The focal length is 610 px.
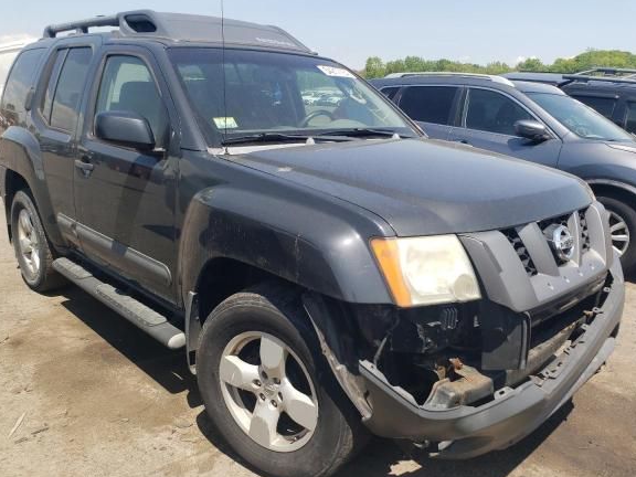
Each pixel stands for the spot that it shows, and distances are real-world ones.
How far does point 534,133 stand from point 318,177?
4.07 metres

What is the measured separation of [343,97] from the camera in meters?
3.83

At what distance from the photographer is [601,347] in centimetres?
270

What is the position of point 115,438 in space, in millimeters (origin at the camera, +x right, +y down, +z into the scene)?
(-989, 979, 2986)

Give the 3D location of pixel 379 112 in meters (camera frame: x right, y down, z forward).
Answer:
(0.39, -0.80, 3.91)

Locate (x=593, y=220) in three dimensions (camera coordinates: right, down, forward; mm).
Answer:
(1279, -85, 2859)

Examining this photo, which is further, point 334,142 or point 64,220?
point 64,220

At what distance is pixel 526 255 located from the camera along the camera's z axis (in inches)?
92.0

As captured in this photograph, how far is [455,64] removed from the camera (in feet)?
96.4

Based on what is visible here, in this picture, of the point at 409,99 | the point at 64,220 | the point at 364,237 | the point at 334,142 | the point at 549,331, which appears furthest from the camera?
the point at 409,99

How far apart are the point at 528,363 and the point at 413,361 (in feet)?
1.46

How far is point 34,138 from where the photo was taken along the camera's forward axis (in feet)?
14.4

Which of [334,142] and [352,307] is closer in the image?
[352,307]

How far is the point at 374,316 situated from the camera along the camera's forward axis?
2.14m

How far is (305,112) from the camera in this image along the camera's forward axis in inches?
138

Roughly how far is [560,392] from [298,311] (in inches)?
41.2

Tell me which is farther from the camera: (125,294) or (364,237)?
(125,294)

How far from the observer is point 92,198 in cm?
369

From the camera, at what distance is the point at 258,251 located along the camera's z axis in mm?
2420

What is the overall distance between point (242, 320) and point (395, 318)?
0.73m

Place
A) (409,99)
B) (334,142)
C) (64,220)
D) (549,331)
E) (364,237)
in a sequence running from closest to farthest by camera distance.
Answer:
1. (364,237)
2. (549,331)
3. (334,142)
4. (64,220)
5. (409,99)

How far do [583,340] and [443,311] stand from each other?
33.2 inches

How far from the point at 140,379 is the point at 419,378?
6.38ft
